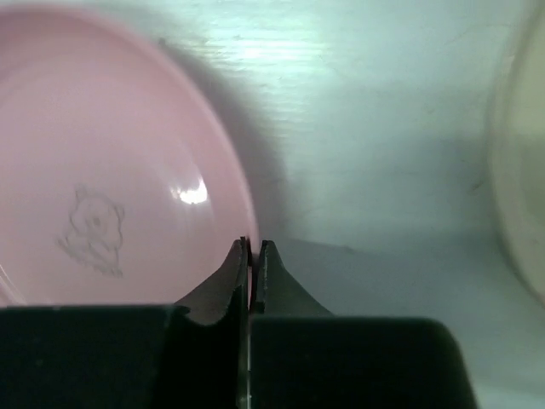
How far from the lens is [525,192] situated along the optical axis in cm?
12.5

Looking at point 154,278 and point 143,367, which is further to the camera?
point 154,278

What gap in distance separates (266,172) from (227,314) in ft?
0.30

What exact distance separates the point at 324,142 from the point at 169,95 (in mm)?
70

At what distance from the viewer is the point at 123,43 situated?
0.450 feet

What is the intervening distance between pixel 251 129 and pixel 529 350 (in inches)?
6.16

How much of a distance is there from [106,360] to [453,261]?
0.15 m

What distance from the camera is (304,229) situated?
155 millimetres

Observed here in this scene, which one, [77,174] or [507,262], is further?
[77,174]

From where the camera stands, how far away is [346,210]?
0.15m

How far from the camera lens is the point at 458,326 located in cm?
15.0

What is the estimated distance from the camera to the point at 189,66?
148 millimetres

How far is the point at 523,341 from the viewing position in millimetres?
144

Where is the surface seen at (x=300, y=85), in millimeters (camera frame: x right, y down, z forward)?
(12, -51, 140)

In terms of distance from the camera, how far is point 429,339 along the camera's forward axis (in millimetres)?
31

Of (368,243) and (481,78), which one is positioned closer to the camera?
(481,78)

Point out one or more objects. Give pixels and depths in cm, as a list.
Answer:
- pink plate (103,170): 16.5 cm

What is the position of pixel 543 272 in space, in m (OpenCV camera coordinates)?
(0.108, 0.026, 0.131)
